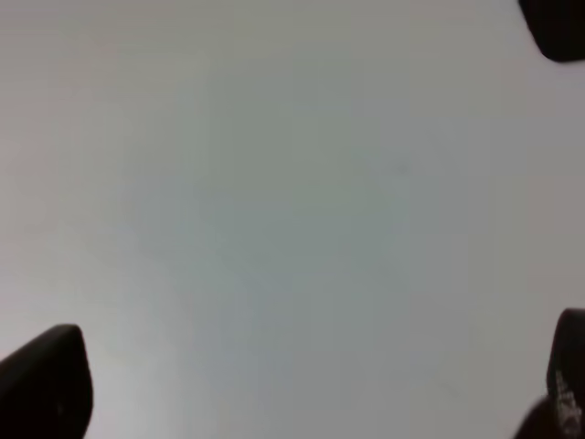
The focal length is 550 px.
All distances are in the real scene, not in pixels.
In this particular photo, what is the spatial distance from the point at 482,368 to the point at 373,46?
0.837 feet

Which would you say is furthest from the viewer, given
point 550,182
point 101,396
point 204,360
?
point 550,182

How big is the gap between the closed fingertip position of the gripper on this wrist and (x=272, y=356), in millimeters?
217

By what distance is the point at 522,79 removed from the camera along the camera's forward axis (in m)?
0.430

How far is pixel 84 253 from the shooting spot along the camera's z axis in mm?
360

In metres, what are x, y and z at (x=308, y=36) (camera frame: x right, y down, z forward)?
(0.009, -0.148, 0.442)

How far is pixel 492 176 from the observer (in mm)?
393

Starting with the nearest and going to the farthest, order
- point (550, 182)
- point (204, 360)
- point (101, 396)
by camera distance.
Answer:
point (101, 396), point (204, 360), point (550, 182)

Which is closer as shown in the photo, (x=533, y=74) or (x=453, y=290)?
(x=453, y=290)

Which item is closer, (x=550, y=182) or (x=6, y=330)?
(x=6, y=330)

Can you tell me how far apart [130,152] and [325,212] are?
14.5 cm

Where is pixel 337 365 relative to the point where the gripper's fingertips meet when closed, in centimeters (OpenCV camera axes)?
(2.1, 5.5, 20.9)

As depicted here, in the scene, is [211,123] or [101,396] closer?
[101,396]

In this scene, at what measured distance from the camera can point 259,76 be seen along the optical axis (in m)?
0.425

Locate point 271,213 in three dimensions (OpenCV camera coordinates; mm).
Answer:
(-18, -6, 376)

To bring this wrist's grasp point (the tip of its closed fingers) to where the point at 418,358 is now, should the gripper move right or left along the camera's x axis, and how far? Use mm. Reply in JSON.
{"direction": "right", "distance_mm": 69}

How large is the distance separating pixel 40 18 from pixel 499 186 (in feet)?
1.226

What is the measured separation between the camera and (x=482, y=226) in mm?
376

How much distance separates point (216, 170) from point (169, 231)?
55 millimetres

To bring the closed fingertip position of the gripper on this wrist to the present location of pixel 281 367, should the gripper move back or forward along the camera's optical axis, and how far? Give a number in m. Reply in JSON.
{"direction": "forward", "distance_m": 0.208}

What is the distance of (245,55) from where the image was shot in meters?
0.433

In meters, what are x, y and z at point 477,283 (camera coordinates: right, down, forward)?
(0.116, 0.039, 0.358)

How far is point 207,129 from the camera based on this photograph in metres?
0.403

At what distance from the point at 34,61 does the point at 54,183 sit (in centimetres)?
11.0

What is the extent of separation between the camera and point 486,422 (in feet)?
1.050

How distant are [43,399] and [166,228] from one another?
0.928 feet

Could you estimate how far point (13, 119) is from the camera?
402 mm
